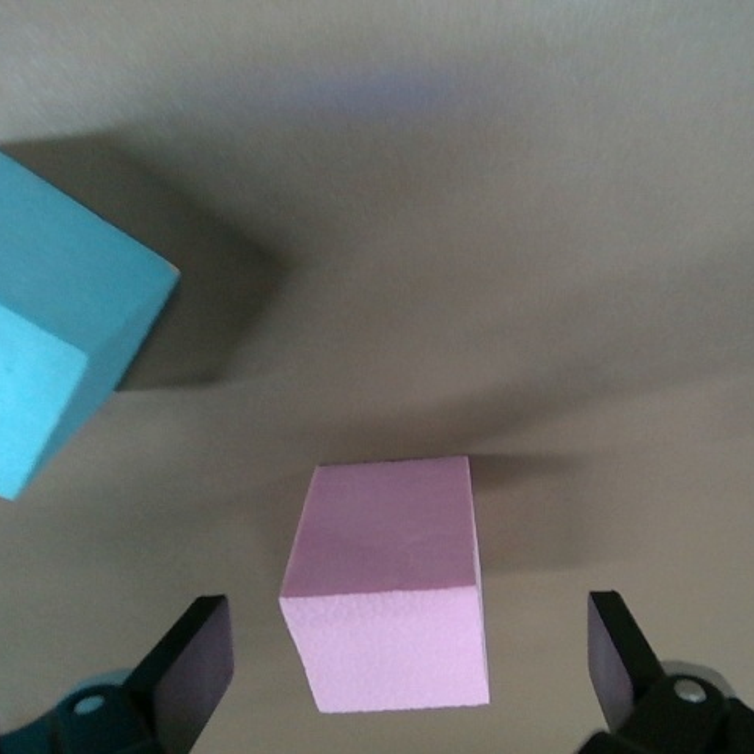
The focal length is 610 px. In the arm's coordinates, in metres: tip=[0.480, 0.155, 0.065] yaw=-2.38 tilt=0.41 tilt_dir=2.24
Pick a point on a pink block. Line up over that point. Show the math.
Pink block: at (390, 580)
Spot straight below the gripper: (427, 444)
Gap right in the image ≈ -0.008 m
Gap up in the image ≈ -0.008 m
Image right, in the arm's axes = (cos(yaw), sin(yaw)) = (cos(-2.38), sin(-2.38)) = (-0.724, -0.690)
Image up, in the arm's axes = (-sin(yaw), cos(yaw)) = (0.690, -0.724)
Move = gap right · image right + gap up · image up = -0.008 · (-0.724, -0.690) + (-0.008) · (0.690, -0.724) = (0.000, 0.011) m
Target = tip + move = (0.480, 0.155) + (0.000, 0.011) = (0.480, 0.166) m
Length of the move = √(0.000² + 0.011²) = 0.011 m
Lined up before the move (within 0.02 m)? 0.011 < 0.02, so yes
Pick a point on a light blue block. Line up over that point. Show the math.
Light blue block: at (32, 316)
Spot straight below the gripper: (427, 444)
Gap right in the image ≈ -0.087 m
Gap up in the image ≈ 0.076 m
Image right, in the arm's axes = (cos(yaw), sin(yaw)) = (cos(-2.38), sin(-2.38)) = (-0.724, -0.690)
Image up, in the arm's axes = (-sin(yaw), cos(yaw)) = (0.690, -0.724)
Move = gap right · image right + gap up · image up = -0.087 · (-0.724, -0.690) + 0.076 · (0.690, -0.724) = (0.115, 0.005) m
Target = tip + move = (0.480, 0.155) + (0.115, 0.005) = (0.595, 0.160) m
Length of the move = √(0.115² + 0.005²) = 0.115 m
Lined up before the move (within 0.02 m)? 0.115 ≥ 0.02, so no
